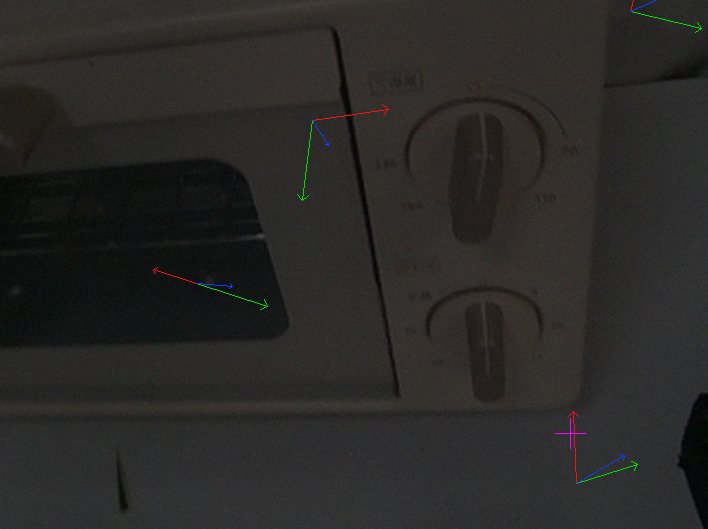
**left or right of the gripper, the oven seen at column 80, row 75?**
Left for the oven seen at column 80, row 75.

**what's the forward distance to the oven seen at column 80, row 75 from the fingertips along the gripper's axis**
14.4 cm in the pointing direction.

